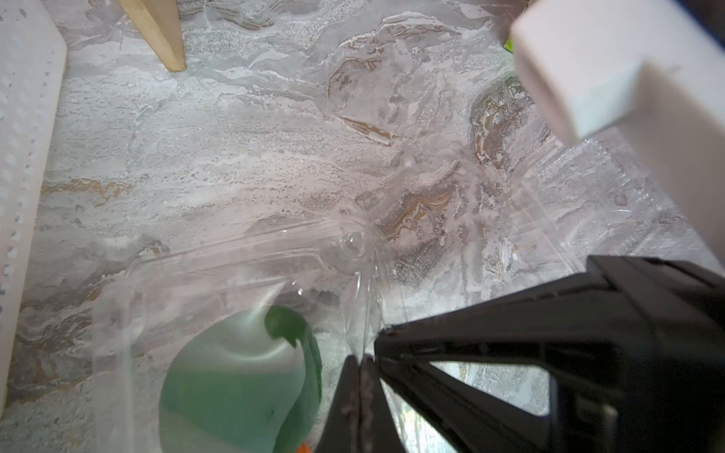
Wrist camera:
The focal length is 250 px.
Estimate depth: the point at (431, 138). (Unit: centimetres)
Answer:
23.4 centimetres
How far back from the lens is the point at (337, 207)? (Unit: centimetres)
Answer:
20.9 centimetres
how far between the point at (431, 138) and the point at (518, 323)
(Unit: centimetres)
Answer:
19.1 centimetres
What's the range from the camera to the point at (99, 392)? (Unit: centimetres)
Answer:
16.2 centimetres
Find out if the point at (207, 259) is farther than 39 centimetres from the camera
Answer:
no
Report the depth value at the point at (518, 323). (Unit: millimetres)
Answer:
72 millimetres
